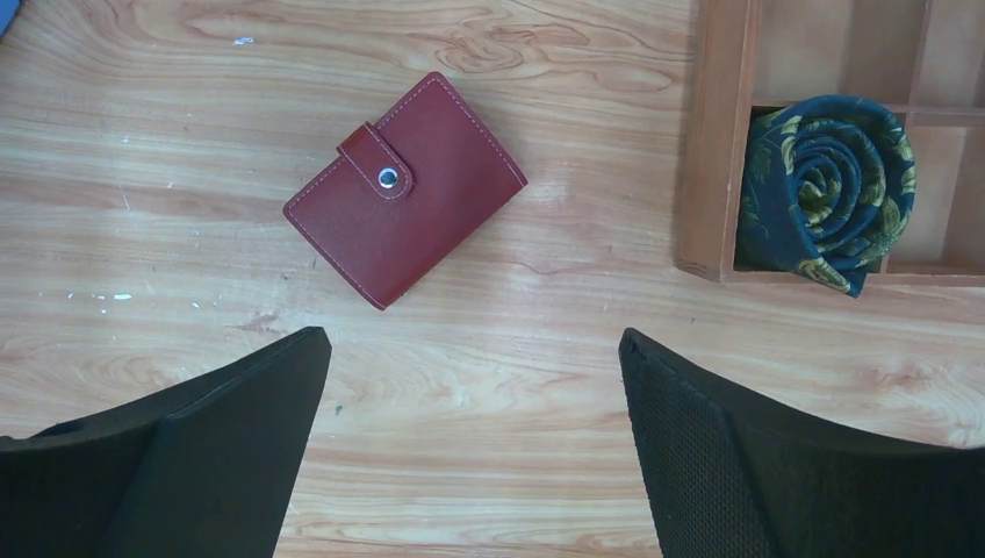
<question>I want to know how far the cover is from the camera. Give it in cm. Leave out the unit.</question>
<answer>24.4</answer>
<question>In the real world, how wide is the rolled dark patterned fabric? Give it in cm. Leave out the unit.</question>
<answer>8.4</answer>
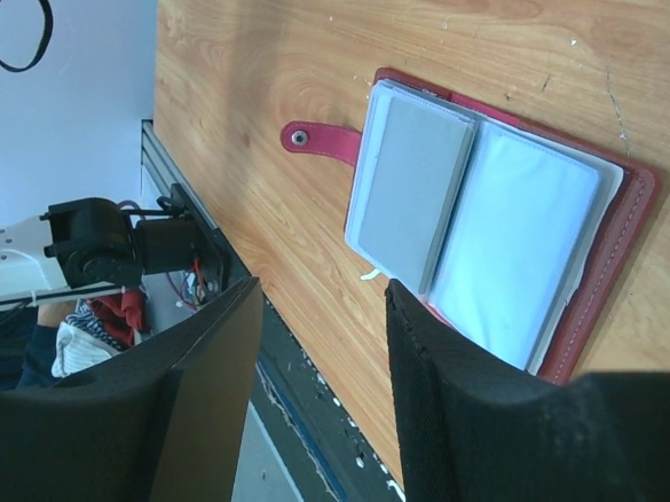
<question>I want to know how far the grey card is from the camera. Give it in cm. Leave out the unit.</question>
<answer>23.9</answer>
